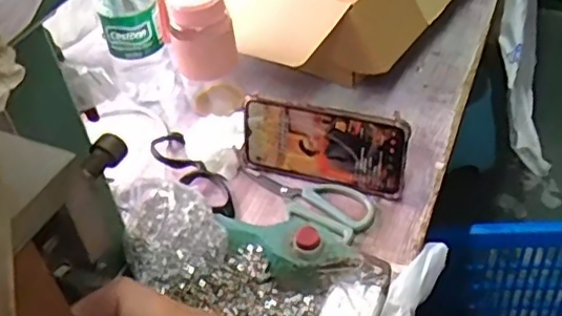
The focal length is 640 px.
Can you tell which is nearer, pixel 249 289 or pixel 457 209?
pixel 249 289

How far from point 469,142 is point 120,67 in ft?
3.411

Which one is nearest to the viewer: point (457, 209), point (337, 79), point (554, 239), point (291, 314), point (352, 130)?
point (291, 314)

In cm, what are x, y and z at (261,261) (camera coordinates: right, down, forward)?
(-1.5, 8.1, 49.8)

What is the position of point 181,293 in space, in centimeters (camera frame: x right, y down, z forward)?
(-7.2, 9.9, 47.4)

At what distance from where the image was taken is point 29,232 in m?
0.204

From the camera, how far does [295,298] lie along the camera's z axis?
0.478 meters

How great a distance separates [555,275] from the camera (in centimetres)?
106.9

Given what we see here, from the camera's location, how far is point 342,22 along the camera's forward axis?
689 mm

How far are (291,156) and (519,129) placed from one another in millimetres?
547

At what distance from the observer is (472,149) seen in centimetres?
157.9

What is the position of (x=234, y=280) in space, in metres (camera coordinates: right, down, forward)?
(-0.035, 0.093, 0.489)

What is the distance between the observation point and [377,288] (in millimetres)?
467

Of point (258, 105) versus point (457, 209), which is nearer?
point (258, 105)

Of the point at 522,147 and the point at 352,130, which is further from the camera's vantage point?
the point at 522,147

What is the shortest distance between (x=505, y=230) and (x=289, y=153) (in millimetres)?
511

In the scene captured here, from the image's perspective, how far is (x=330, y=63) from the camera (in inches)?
28.53

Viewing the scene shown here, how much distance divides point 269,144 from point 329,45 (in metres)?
0.144

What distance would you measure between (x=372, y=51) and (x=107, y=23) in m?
0.294

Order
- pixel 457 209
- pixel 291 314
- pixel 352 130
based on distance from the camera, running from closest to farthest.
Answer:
pixel 291 314 → pixel 352 130 → pixel 457 209

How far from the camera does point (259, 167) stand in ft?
2.177

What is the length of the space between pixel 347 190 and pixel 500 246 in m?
0.503

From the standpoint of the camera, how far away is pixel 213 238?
0.499 metres
